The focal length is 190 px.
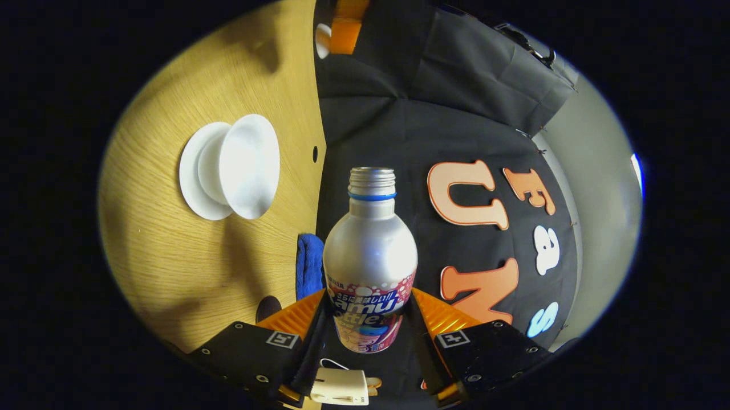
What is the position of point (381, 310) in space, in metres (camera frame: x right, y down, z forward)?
(0.010, 0.073, 0.100)

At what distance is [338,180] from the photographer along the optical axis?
621 millimetres

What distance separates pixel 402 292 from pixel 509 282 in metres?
0.635

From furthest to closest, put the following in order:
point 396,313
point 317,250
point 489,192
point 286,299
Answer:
point 489,192, point 317,250, point 286,299, point 396,313

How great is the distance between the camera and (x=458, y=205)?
55.8 cm

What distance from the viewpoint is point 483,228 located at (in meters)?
0.528

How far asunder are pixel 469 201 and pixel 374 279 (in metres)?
0.598

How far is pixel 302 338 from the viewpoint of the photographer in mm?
68

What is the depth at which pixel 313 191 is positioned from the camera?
55.4 centimetres

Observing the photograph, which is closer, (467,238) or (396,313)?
(396,313)

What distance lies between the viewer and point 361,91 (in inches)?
24.69

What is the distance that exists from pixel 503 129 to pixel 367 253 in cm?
127.8

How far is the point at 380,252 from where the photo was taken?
3.65 inches

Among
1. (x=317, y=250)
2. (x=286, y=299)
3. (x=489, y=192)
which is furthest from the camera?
(x=489, y=192)

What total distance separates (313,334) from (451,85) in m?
1.049

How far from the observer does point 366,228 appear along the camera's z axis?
0.318 feet

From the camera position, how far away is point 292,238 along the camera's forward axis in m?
0.364

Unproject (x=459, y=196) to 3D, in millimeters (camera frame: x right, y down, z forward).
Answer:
(324, -52, 574)

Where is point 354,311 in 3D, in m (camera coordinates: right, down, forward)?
(-0.008, 0.075, 0.101)

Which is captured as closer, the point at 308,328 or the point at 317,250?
the point at 308,328

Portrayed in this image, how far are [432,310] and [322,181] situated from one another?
1.979 feet

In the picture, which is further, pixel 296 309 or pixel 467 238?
pixel 467 238

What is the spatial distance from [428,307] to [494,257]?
557 mm
